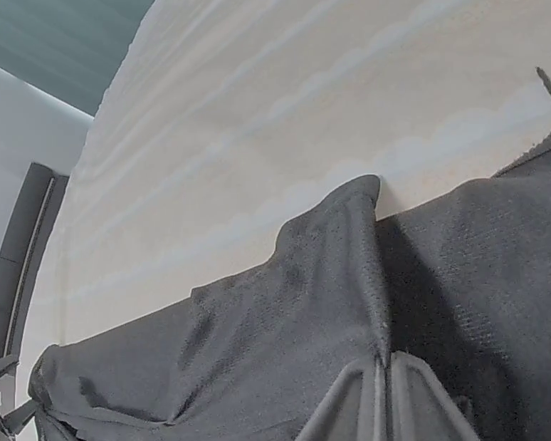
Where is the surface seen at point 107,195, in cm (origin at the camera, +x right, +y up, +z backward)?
(-25.1, 3.2, -54.8)

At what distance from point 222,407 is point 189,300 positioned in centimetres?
7.8

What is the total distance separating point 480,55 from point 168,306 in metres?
0.24

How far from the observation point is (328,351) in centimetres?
12.1

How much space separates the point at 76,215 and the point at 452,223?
0.77 metres

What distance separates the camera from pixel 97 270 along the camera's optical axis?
0.46 meters

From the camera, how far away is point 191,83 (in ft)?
1.35

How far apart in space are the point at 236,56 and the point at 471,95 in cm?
26.2

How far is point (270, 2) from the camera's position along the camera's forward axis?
1.071 feet

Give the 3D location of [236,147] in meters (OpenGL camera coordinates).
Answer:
(-0.028, 0.051, -0.264)

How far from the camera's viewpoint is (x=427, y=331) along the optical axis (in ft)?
0.33

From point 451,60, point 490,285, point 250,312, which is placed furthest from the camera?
point 250,312

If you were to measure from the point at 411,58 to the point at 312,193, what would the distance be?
8.2 centimetres

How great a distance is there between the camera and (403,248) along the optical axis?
115 mm

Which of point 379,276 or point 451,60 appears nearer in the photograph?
point 379,276

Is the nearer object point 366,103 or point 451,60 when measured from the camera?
point 451,60

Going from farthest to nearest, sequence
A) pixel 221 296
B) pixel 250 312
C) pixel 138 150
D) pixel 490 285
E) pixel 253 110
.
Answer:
pixel 138 150 → pixel 253 110 → pixel 221 296 → pixel 250 312 → pixel 490 285

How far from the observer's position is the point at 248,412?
14.8cm

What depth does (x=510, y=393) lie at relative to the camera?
8.1cm

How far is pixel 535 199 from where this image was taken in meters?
0.09

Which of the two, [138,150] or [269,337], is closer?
[269,337]

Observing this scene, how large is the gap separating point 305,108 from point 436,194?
111 millimetres

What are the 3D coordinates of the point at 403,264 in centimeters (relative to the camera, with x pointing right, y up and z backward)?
(4.0, -1.5, -11.3)
